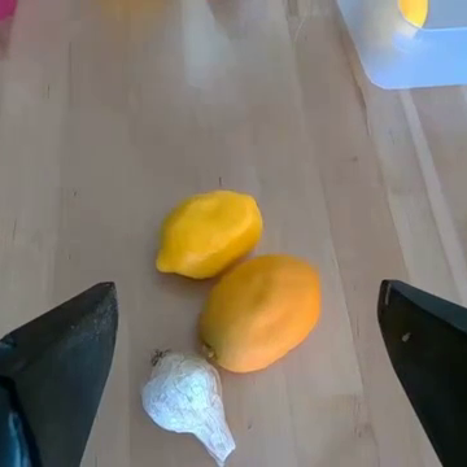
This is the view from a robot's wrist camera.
Prompt: From the yellow lemon at (212,227) to the garlic at (183,389): what is the 3D move in camera-relative left/right, up/down and forward/back?
[A] left by 1.5 centimetres, up by 8.1 centimetres, back by 3.2 centimetres
[B] left by 1.5 centimetres, down by 8.1 centimetres, back by 3.2 centimetres
Response: [B] left by 1.5 centimetres, down by 8.1 centimetres, back by 3.2 centimetres

Prompt: Would the yellow lemon turn out too wide for fingers spreading to 2.3 centimetres?
[A] No
[B] Yes
Response: [B] Yes

